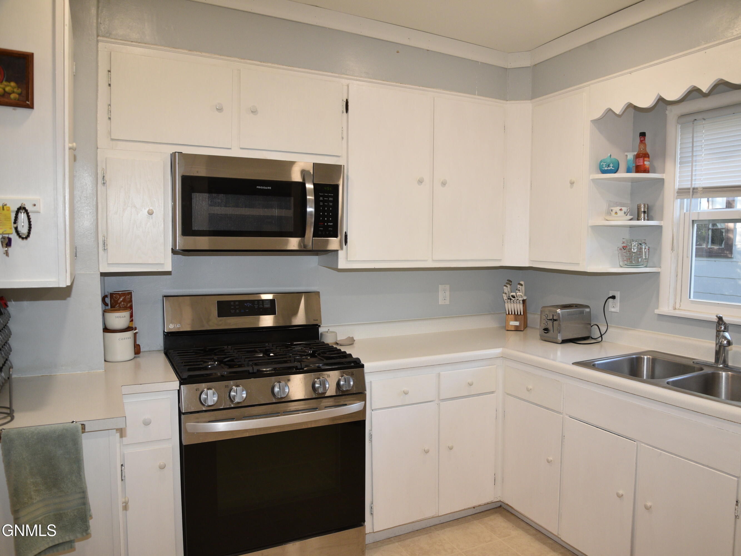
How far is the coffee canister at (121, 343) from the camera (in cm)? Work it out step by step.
Opposite edges: (128, 326), (128, 360)
True span ≈ 14.8 cm
Span in the image = 360 - 326 = 34 px
Focal length ≈ 560 px
Depth = focal length × true span / span in the image = 560 × 14.8 / 34 = 243.8 cm
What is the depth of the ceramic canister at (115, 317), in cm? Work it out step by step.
Opposite edges: (104, 319), (130, 319)
True span ≈ 11.1 cm
Span in the image = 130 - 104 = 26 px
Depth = focal length × true span / span in the image = 560 × 11.1 / 26 = 239.1 cm
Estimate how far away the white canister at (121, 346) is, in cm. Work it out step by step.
Opposite edges: (128, 326), (128, 360)
True span ≈ 14.8 cm
Span in the image = 360 - 326 = 34 px
Depth = focal length × true span / span in the image = 560 × 14.8 / 34 = 243.8 cm
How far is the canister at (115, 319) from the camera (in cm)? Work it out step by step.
Opposite edges: (104, 319), (130, 319)
True span ≈ 11.2 cm
Span in the image = 130 - 104 = 26 px
Depth = focal length × true span / span in the image = 560 × 11.2 / 26 = 241.2 cm
